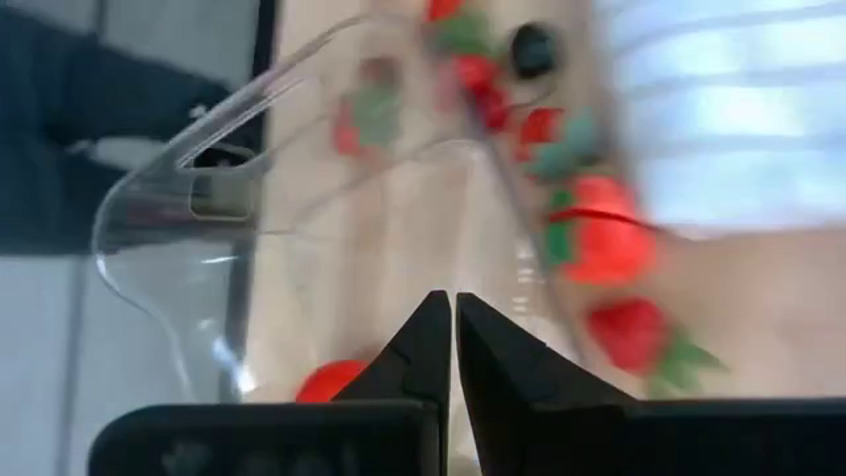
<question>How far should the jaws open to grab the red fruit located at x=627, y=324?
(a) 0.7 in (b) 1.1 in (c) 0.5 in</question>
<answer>(b) 1.1 in</answer>
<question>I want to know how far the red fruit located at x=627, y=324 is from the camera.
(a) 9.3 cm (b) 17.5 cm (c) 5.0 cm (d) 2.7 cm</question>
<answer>(b) 17.5 cm</answer>
